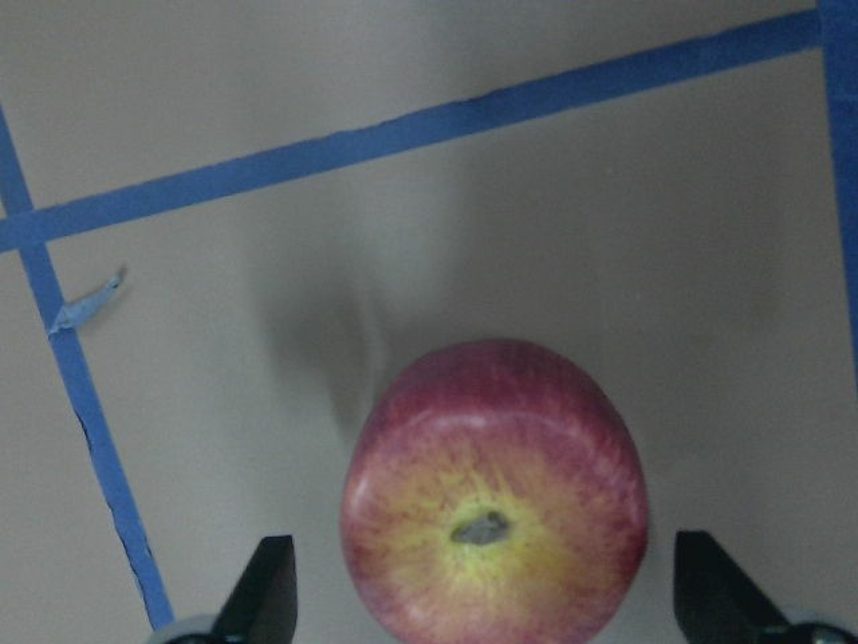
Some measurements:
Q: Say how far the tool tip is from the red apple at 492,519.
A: approximately 3.5 cm
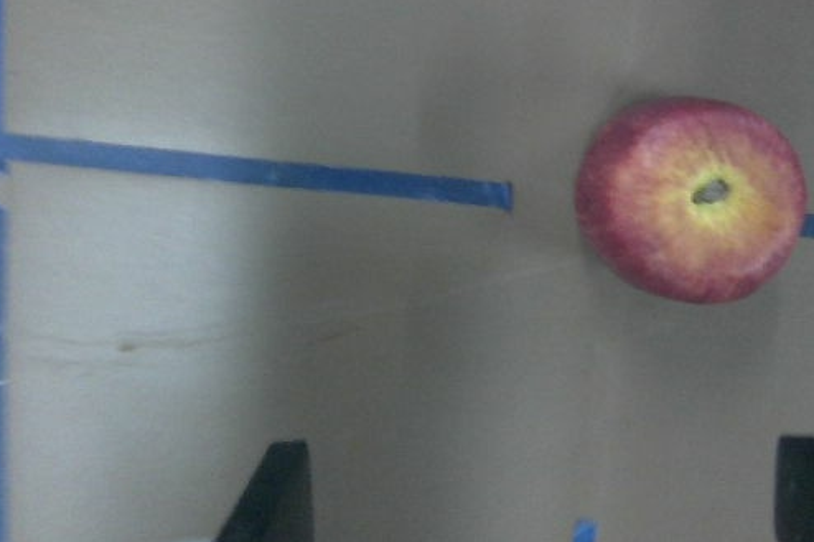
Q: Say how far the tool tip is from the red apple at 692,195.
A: approximately 11.4 cm
